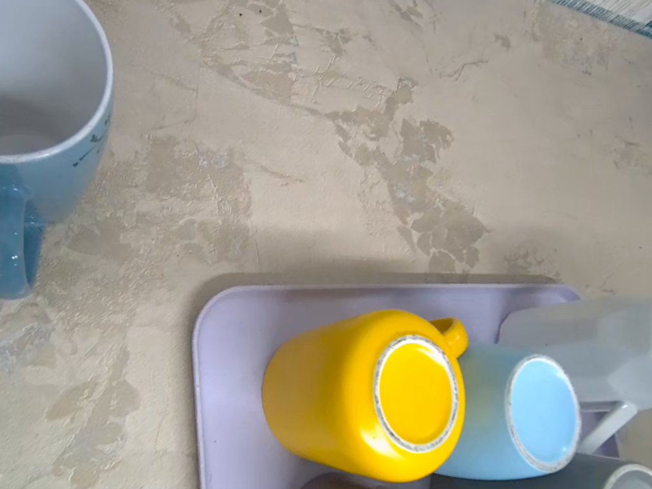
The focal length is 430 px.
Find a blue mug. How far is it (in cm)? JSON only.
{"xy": [522, 409], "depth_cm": 22.6}
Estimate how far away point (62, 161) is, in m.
0.170
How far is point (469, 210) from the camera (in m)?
0.391
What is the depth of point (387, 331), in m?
0.209
